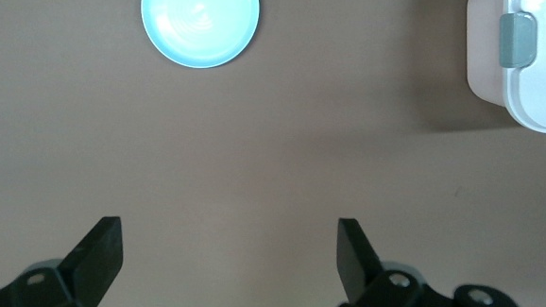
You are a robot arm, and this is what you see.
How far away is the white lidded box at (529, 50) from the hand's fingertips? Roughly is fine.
My estimate: 45 centimeters.
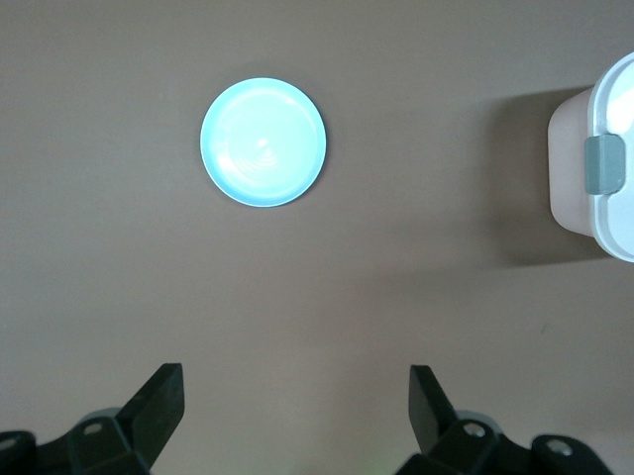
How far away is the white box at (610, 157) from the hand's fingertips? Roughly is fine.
My estimate: 44 centimeters.
